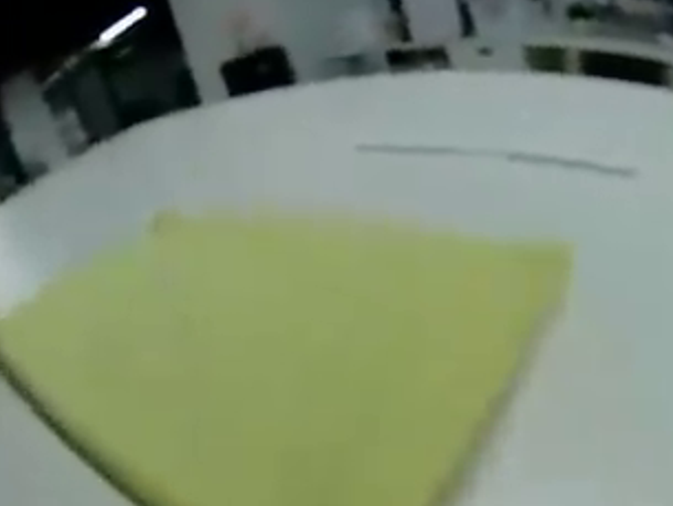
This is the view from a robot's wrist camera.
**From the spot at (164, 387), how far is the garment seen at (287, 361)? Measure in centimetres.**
Approx. 6.0 centimeters.

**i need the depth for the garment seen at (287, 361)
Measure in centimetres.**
Approx. 19.0 centimeters.

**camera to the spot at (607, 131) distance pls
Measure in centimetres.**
Approx. 39.9 centimeters.

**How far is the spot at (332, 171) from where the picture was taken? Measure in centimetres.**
Approx. 41.7 centimeters.

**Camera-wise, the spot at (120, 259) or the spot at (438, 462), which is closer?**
The spot at (438, 462).

